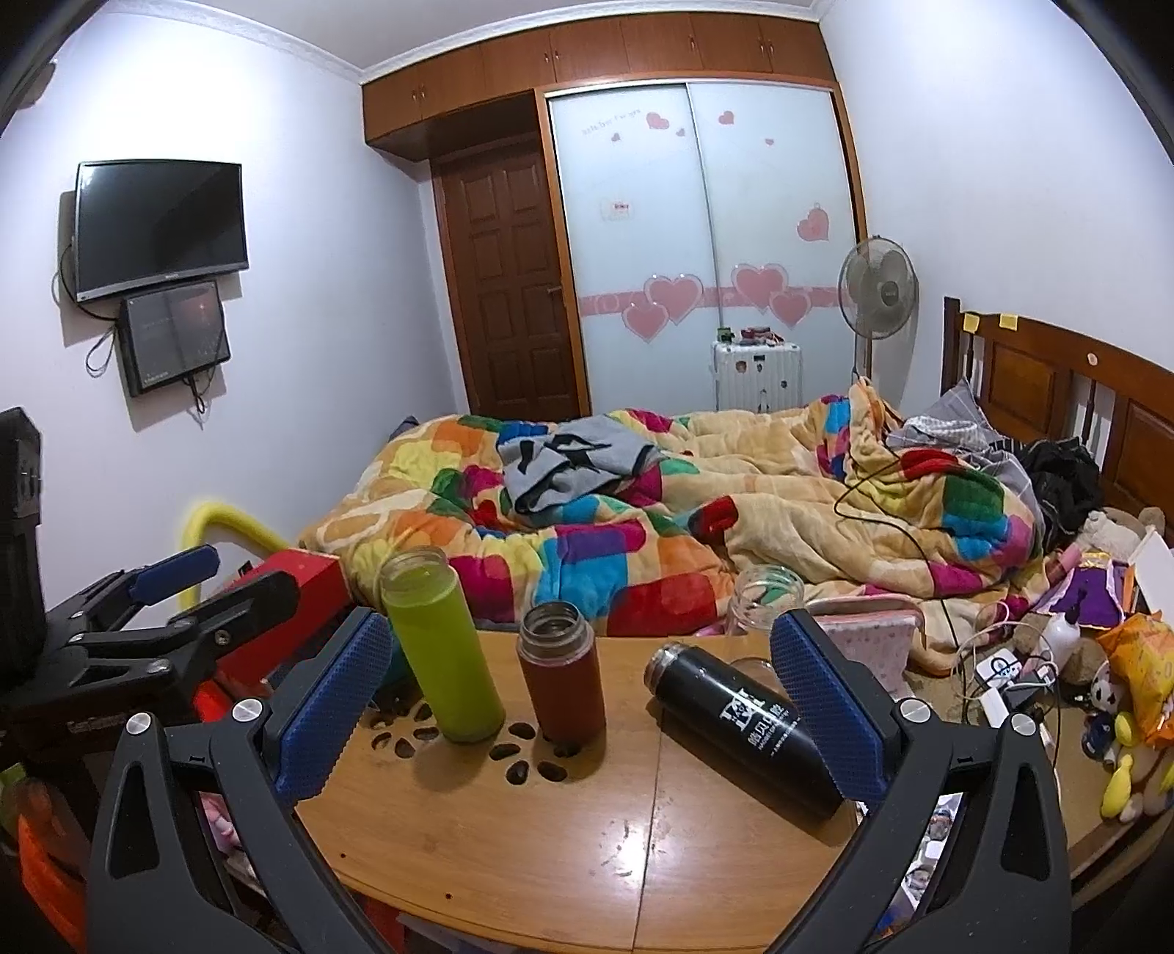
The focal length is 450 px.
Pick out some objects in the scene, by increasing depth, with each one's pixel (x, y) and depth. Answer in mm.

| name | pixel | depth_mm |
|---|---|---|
| black thermos bottle | [746, 719] | 290 |
| green bottle | [422, 596] | 304 |
| brown bottle | [557, 649] | 312 |
| clear glass jar | [761, 594] | 360 |
| colorful patchwork blanket | [816, 491] | 817 |
| gray garment | [581, 457] | 975 |
| electric fan | [878, 288] | 1373 |
| white suitcase | [763, 379] | 1722 |

